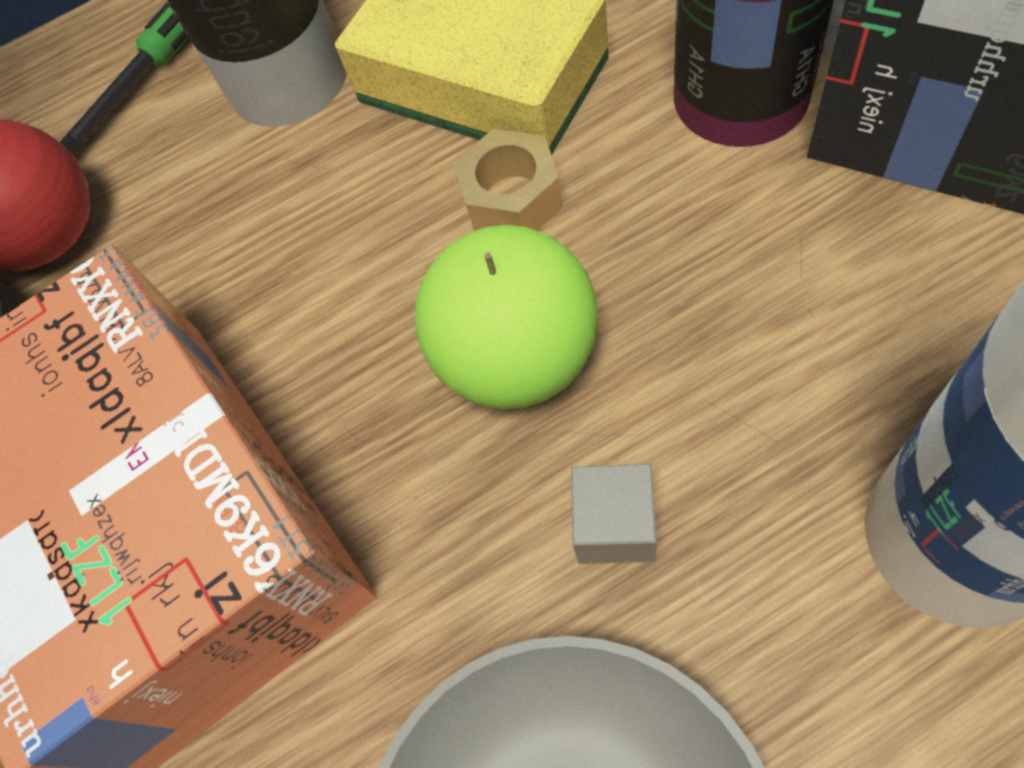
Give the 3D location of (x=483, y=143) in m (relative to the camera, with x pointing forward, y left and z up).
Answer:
(0.356, 0.012, 0.099)

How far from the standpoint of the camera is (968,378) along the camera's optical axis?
197mm

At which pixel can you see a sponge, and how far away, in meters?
[477,62], 0.354 meters

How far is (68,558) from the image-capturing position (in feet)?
0.833

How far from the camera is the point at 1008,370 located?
6.82 inches

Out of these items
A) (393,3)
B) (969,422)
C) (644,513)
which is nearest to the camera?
(969,422)

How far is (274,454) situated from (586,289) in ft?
0.413

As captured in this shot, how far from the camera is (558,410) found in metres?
0.323

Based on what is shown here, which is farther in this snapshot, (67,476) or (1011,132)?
(1011,132)

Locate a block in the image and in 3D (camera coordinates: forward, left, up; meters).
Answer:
[613, 514], at (0.276, -0.032, -0.042)

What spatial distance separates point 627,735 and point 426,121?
26.7cm

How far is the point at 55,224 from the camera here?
35.9 centimetres

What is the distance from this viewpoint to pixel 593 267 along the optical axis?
34.7 cm

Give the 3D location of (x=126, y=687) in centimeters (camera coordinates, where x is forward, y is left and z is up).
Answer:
(23.5, 10.5, -8.2)

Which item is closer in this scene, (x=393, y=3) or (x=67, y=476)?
(x=67, y=476)

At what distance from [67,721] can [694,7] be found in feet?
0.996

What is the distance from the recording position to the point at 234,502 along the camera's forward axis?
254 mm

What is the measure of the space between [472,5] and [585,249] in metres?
0.117

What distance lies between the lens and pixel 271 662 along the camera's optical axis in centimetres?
28.4
